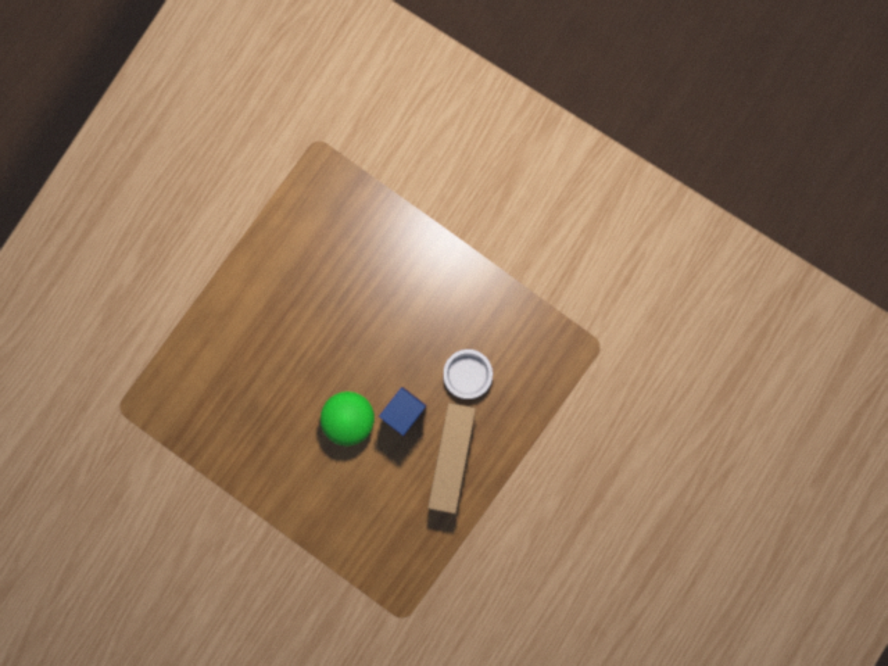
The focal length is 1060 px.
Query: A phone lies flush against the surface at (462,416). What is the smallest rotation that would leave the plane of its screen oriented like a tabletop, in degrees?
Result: 0 deg.
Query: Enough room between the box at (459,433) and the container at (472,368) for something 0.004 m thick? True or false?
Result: True.
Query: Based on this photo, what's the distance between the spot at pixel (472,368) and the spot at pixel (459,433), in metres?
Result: 0.080 m.
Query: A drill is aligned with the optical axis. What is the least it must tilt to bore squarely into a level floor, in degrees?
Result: 3 deg.
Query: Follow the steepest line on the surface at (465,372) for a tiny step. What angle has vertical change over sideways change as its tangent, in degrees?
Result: 0 deg.
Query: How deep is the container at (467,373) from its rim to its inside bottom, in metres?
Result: 0.018 m.
